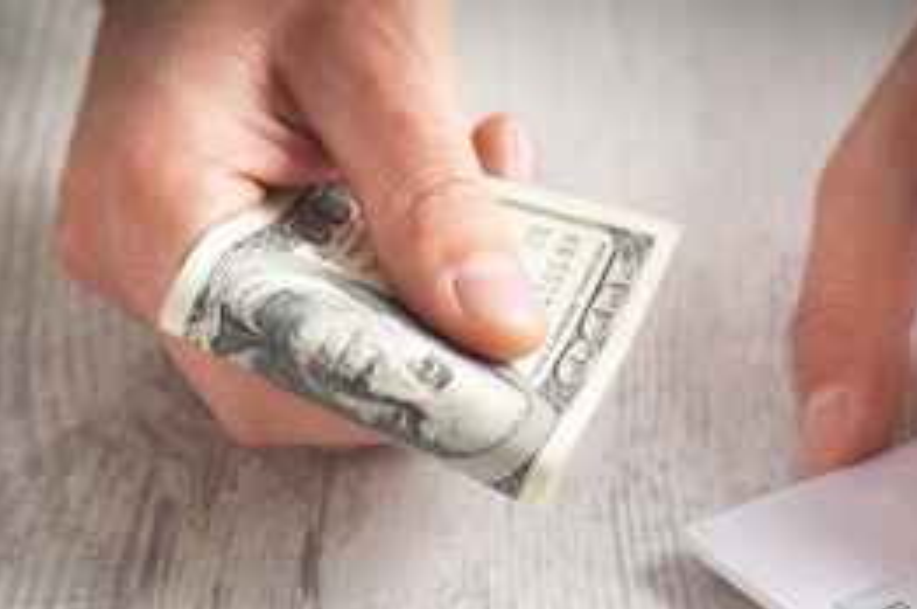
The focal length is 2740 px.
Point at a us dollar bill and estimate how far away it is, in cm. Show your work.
Location: (393, 358)
Edges: (169, 299), (628, 348)
Apparent size = √((628 - 169)² + (348 - 299)²) = 462 px
Physical size ≈ 7.4 cm
Distance = focal length × physical size / apparent size = 2740 × 7.4 / 462 = 43.9 cm
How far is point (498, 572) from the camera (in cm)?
46.2
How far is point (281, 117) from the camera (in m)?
0.481
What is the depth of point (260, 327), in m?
0.432
